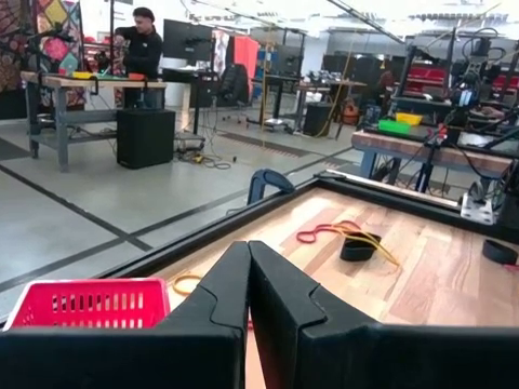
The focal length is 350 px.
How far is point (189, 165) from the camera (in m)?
3.945
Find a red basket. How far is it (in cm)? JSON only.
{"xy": [87, 303], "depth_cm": 29.0}
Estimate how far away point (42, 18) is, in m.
3.168
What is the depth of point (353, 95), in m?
5.037
